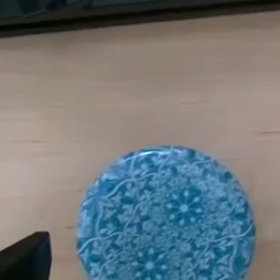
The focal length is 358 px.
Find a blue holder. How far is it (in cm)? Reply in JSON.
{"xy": [167, 234], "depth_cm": 12.2}
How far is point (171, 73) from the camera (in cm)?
15.7
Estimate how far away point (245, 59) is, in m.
0.156
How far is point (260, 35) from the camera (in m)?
0.156
